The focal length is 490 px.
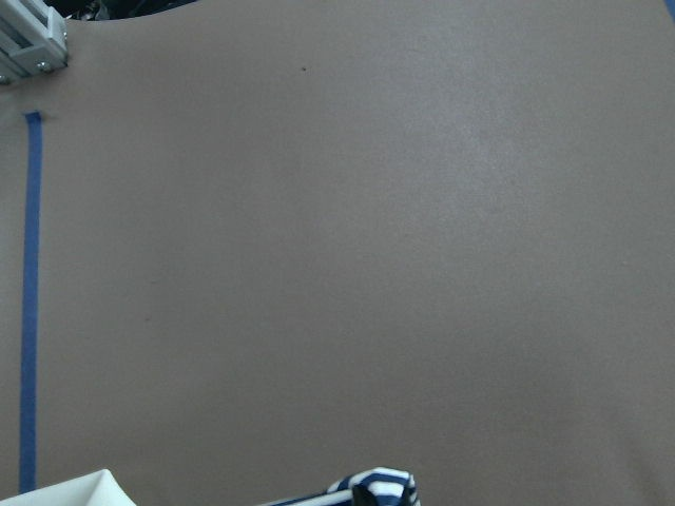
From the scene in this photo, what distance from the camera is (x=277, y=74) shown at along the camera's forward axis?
12.14 inches

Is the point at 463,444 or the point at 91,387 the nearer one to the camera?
the point at 463,444

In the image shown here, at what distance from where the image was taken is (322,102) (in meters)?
0.296

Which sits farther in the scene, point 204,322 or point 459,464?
point 204,322

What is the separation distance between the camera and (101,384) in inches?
10.50

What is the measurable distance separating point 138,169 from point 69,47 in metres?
0.117

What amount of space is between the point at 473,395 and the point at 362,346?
5.8 centimetres

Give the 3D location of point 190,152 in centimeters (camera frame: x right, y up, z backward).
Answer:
(-9.2, 6.2, -30.3)

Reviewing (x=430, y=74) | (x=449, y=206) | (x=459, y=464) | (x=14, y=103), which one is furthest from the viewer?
(x=14, y=103)

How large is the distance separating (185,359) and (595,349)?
20.6cm

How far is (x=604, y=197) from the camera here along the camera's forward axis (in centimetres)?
24.9

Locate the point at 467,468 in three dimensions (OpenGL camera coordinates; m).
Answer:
(0.059, -0.099, -0.223)

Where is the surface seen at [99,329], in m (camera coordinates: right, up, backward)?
(-0.136, -0.044, -0.277)

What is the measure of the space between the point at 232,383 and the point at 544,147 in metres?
0.208

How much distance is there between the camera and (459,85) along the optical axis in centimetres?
28.3

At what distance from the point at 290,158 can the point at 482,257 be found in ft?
0.406

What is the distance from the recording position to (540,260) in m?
0.245

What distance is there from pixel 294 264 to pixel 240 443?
0.096 meters

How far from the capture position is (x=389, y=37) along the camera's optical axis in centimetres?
30.2

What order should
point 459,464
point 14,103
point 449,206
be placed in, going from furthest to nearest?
point 14,103
point 449,206
point 459,464

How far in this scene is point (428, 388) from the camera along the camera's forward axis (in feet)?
0.775

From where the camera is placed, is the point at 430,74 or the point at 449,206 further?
the point at 430,74

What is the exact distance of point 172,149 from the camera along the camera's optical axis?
0.306m
